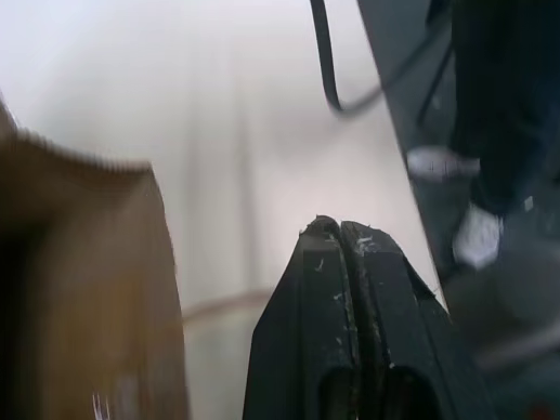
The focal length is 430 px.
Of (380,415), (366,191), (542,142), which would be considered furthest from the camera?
(542,142)

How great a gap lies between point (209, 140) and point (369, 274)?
210 mm

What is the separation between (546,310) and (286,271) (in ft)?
1.09

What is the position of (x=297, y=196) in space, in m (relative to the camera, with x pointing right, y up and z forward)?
(0.009, 0.008, 0.235)

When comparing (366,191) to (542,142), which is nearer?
(366,191)

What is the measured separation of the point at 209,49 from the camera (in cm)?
32.2

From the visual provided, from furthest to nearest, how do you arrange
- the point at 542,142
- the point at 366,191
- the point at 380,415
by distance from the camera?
the point at 542,142 → the point at 366,191 → the point at 380,415

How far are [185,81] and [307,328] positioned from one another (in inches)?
10.62

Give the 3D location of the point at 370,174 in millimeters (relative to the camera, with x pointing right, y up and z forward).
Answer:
(52, 20, 242)

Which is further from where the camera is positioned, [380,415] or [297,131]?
[297,131]

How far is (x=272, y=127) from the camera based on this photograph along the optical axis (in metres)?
0.27

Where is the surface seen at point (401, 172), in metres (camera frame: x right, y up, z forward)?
(0.069, 0.022, 0.242)

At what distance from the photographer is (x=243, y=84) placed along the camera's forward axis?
0.29 m

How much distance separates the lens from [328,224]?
0.09 meters

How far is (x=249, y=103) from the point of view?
11.14 inches

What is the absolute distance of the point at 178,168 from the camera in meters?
0.25

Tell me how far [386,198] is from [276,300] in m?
0.17

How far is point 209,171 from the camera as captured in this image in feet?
0.81

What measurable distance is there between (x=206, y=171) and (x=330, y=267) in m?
0.19

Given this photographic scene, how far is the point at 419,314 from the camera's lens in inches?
2.51

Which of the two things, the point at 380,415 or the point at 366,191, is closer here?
the point at 380,415

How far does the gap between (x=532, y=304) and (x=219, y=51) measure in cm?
31.8

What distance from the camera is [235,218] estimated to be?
22.9cm
